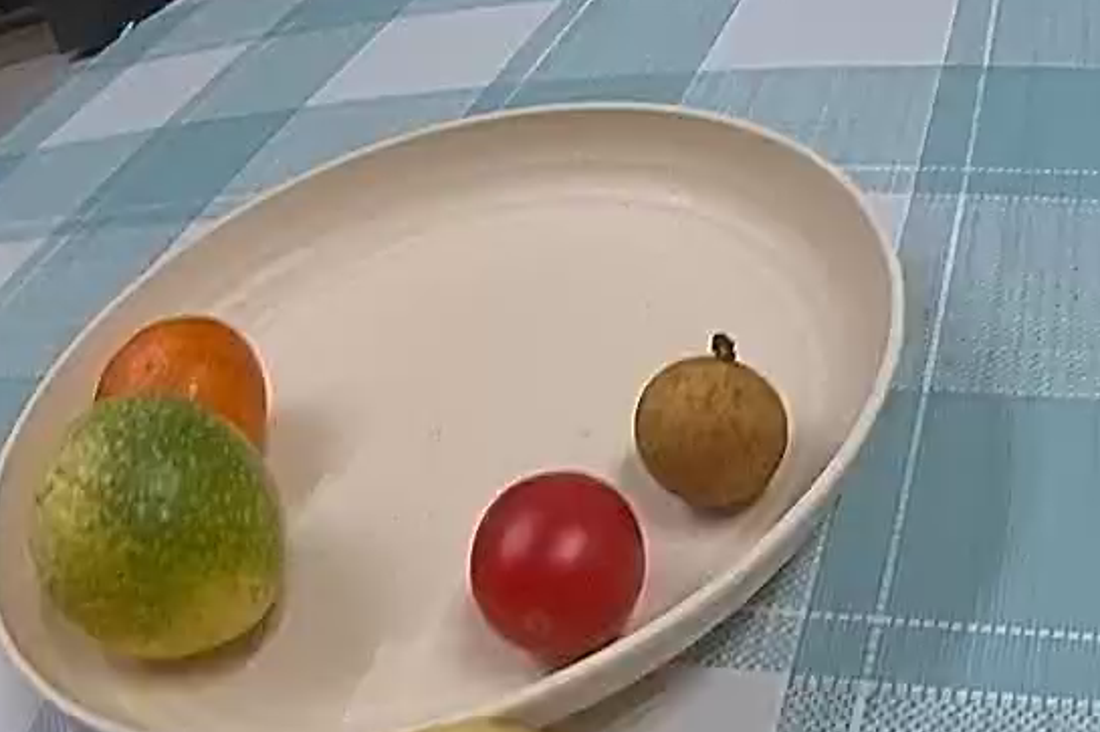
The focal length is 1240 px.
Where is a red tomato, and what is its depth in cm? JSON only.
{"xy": [556, 563], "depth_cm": 20.6}
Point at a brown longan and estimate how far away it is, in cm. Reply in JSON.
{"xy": [709, 426], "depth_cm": 22.6}
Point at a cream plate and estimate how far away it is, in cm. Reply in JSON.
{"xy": [830, 218], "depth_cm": 27.2}
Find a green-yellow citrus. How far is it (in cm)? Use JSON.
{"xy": [158, 529], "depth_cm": 20.9}
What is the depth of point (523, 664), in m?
0.22
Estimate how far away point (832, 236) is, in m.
0.27
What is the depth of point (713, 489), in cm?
23.2
